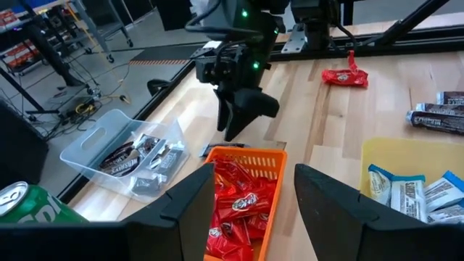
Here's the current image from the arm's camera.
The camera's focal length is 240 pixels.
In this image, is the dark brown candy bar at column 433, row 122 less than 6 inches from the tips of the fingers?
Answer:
Nope
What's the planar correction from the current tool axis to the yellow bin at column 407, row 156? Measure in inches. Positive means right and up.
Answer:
+7.6, -2.6
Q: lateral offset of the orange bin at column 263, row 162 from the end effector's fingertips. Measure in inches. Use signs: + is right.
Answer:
+1.2
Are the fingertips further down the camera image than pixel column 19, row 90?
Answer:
Yep
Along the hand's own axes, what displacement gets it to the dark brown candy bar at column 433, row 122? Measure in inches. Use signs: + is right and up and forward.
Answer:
+10.9, -1.7, +8.8
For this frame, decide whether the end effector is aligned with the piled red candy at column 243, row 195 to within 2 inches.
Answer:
Nope
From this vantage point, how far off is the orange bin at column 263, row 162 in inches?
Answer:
13.0
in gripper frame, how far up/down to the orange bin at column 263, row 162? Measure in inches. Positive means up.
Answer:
-3.8
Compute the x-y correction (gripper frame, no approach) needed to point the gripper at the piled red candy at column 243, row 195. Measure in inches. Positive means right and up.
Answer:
+0.1, -4.6
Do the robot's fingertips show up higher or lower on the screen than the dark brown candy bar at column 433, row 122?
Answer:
Lower
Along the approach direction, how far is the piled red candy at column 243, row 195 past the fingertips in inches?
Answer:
5.9
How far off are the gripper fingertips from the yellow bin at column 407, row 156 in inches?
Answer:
10.1
